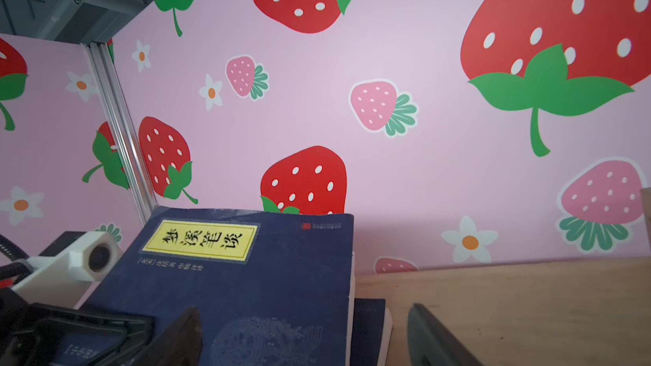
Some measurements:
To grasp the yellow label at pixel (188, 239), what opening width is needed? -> about 0.029m
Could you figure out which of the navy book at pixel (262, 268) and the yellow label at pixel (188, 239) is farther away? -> the yellow label
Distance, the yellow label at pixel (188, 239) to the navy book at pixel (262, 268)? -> about 0.074m
